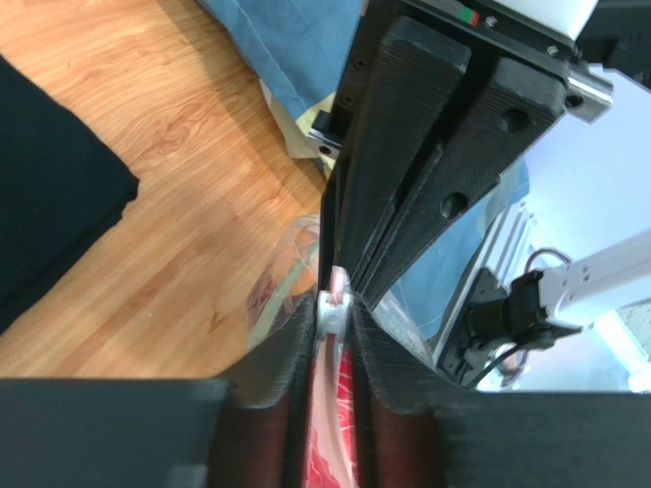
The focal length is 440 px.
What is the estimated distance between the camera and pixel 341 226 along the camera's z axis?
0.155m

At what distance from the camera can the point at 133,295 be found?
1.270 ft

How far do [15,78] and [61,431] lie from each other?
45.2 cm

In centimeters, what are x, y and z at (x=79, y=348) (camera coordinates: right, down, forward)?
(-19.6, 8.4, 35.2)

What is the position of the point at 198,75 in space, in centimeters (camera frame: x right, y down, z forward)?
(-14.2, -18.8, 49.5)

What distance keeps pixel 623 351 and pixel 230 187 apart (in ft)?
2.827

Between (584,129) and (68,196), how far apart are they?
69.2 centimetres

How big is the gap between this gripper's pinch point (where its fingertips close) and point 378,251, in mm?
25

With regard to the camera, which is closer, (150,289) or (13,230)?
(13,230)

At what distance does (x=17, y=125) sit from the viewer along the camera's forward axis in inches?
14.35

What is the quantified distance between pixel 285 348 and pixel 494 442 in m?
0.070

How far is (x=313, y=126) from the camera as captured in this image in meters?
0.205

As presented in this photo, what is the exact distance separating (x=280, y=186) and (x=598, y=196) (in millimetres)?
563

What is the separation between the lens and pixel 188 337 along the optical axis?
0.403 m

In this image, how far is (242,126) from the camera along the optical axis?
1.669ft

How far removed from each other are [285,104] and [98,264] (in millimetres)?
240

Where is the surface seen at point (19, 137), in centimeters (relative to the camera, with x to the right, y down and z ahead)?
(-25.0, -8.7, 36.2)

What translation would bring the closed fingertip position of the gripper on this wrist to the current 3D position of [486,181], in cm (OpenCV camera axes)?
(4.8, -4.0, -1.3)

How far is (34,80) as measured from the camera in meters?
0.394

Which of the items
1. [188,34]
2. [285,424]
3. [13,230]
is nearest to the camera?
[285,424]

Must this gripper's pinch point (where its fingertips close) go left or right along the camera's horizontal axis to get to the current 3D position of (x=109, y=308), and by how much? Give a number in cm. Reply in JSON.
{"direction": "left", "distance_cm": 18.5}

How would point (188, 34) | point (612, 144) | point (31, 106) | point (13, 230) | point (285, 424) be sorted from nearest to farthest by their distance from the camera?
point (285, 424)
point (13, 230)
point (31, 106)
point (188, 34)
point (612, 144)

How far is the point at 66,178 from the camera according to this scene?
36.7 cm

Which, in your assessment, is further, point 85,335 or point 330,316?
point 85,335

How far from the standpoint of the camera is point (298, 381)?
0.084m

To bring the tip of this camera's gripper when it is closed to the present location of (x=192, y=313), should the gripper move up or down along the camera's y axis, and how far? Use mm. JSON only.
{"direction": "down", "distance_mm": 44}
